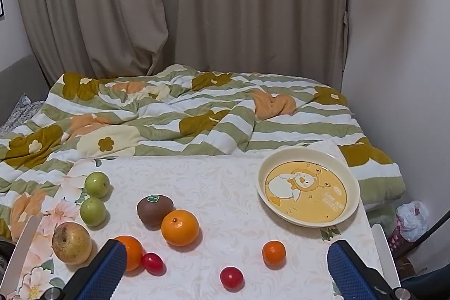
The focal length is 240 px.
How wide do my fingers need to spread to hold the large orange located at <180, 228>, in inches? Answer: I'd put it at 2.3 inches.
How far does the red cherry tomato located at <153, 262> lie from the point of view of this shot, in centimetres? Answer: 32.2 centimetres or so.
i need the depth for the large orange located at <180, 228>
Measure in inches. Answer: The large orange located at <180, 228> sits about 13.5 inches away.
